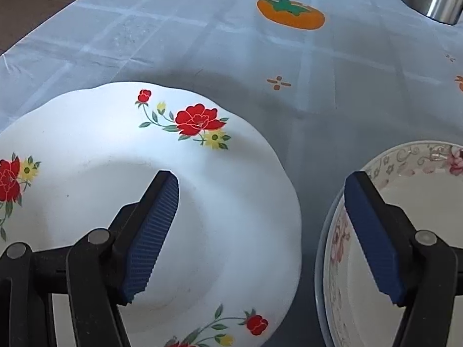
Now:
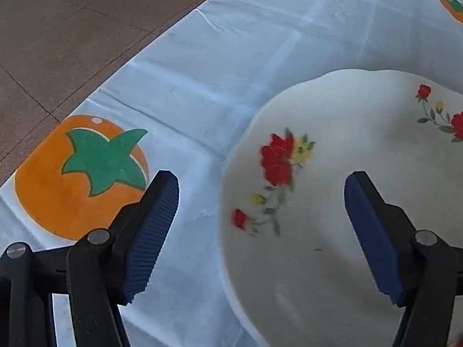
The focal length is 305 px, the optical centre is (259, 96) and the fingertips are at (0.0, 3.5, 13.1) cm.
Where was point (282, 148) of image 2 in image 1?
[9, 170]
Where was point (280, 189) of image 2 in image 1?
[8, 203]
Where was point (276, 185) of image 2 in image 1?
[3, 200]
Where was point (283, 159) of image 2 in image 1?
[10, 179]
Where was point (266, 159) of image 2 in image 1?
out of view
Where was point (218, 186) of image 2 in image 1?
out of view
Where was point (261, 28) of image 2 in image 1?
[41, 64]
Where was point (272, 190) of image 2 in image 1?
[0, 204]
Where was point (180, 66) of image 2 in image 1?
out of view
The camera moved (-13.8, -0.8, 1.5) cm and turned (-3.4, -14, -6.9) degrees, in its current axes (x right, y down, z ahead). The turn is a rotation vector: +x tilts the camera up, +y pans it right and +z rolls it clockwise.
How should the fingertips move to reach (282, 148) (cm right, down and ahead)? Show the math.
Match in image 1: (9, 170)
Lens distortion: too large to triangulate
Depth by eye: about 15.2 cm
Right of the camera = (x - centre x) * depth / focal length = (282 - 259) * 15.2 / 305 = 1.1 cm
Down from the camera = (y - centre y) * depth / focal length = (148 - 96) * 15.2 / 305 = 2.6 cm
From the fingertips = (right, down, depth) - fingertips = (1.1, 2.6, 15.2) - (0.0, 3.5, 13.1) = (1.1, -0.9, 2.1) cm
Between the fingers? no
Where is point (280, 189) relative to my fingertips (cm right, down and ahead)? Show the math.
Match in image 1: (8, 203)
Lens distortion: too large to triangulate
Depth by eye: about 14.0 cm
Right of the camera = (x - centre x) * depth / focal length = (280 - 259) * 14.0 / 305 = 1.0 cm
Down from the camera = (y - centre y) * depth / focal length = (189 - 96) * 14.0 / 305 = 4.3 cm
From the fingertips = (right, down, depth) - fingertips = (1.0, 4.3, 14.0) - (0.0, 3.5, 13.1) = (1.0, 0.8, 0.9) cm
Between the fingers? maybe
